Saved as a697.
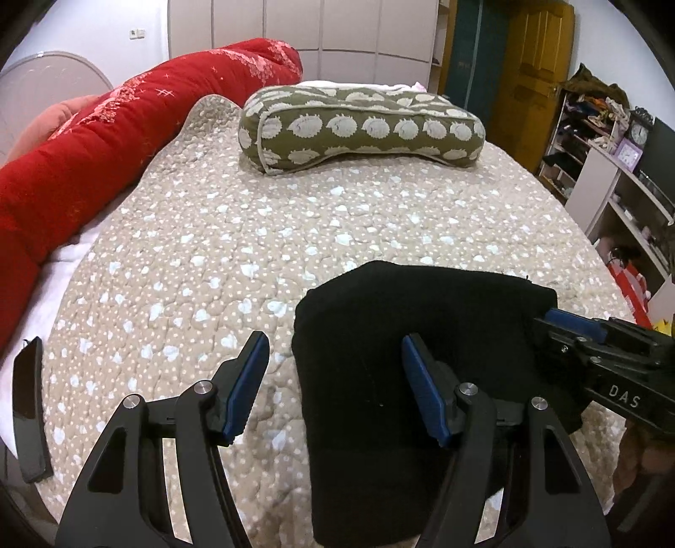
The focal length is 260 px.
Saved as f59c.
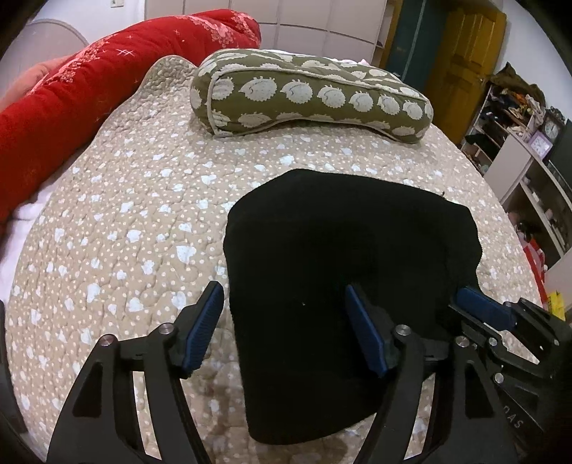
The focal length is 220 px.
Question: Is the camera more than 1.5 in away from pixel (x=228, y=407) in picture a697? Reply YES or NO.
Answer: YES

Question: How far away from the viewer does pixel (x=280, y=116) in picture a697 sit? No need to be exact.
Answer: 11 in

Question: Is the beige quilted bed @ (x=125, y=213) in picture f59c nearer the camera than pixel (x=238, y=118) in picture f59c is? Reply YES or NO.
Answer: YES

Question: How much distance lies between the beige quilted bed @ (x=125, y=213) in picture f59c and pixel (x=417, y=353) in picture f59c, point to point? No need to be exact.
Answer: 10 in

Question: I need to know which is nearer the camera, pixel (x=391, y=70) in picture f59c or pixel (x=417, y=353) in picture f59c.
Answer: pixel (x=417, y=353) in picture f59c

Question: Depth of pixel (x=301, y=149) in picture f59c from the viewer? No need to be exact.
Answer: 11 in

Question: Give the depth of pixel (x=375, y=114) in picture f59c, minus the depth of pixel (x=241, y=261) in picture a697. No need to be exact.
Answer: 2 in

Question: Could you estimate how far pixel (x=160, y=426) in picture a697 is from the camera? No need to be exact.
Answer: 2 in

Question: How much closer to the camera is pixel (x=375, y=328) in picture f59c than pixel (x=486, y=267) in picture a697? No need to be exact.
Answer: 6 in

